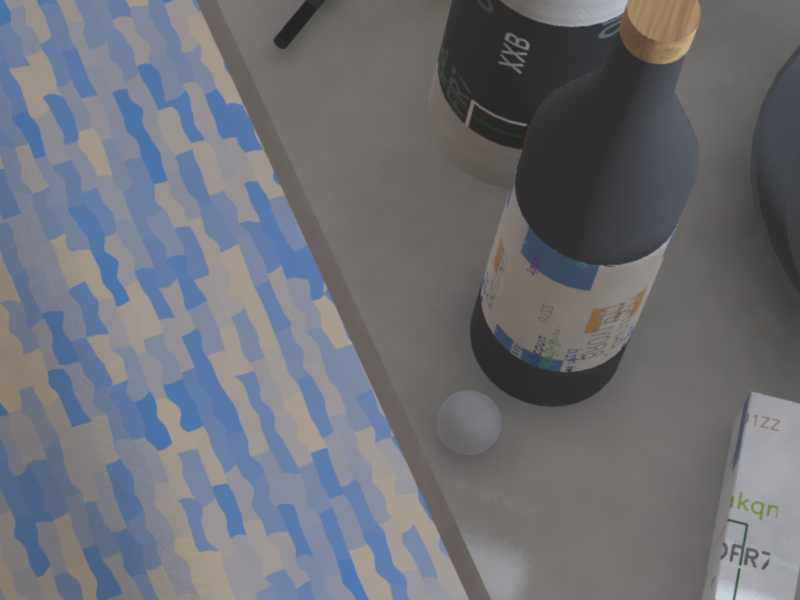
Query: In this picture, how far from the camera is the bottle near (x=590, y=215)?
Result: 1.31 m
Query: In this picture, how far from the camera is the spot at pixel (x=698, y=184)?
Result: 1.54 m
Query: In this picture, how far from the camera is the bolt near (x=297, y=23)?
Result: 1.54 m
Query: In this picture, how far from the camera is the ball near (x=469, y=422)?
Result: 1.43 m
